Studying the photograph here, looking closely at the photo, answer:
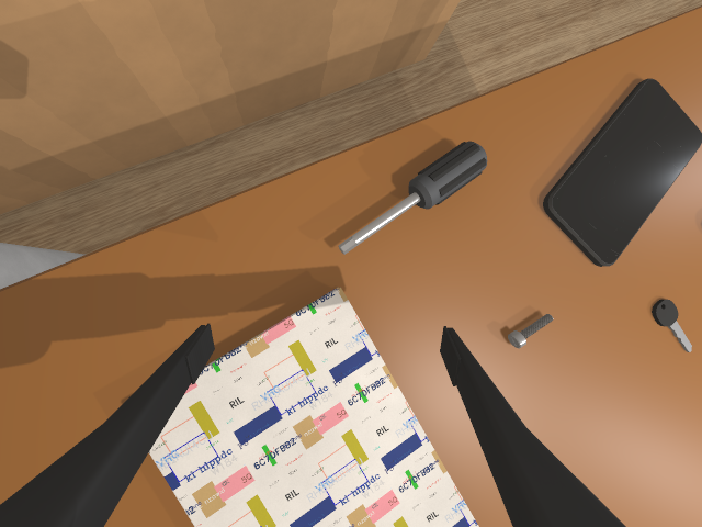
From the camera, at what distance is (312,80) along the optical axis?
2.513 ft

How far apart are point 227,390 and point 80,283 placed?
0.344ft

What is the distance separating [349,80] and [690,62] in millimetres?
702

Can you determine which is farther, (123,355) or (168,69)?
(168,69)

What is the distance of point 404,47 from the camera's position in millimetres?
811

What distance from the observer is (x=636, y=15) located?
3.500ft

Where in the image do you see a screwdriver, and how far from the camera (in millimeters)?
[430,187], 206 millimeters

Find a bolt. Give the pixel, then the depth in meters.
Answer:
(528, 332), 0.230 meters

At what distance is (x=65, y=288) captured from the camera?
187mm

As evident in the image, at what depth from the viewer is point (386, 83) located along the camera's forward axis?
89.5 centimetres

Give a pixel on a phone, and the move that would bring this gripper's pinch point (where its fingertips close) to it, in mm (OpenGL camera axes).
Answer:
(623, 172), offset (221, 105, -98)

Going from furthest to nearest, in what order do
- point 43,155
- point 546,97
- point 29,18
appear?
1. point 43,155
2. point 29,18
3. point 546,97

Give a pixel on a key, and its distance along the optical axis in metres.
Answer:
[668, 320], 0.258 metres

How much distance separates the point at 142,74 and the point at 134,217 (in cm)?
35.1

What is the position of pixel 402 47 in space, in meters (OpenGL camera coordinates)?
(0.126, 0.532, -0.807)

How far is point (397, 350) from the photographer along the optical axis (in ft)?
0.722

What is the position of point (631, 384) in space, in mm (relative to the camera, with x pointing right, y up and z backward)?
(216, -93, -252)

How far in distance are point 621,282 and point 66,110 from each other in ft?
2.526

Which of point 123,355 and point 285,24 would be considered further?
point 285,24

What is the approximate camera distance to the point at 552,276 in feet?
0.804

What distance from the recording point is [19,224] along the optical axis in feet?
2.359

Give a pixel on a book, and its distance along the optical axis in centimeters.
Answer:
[305,435], 19.4 centimeters
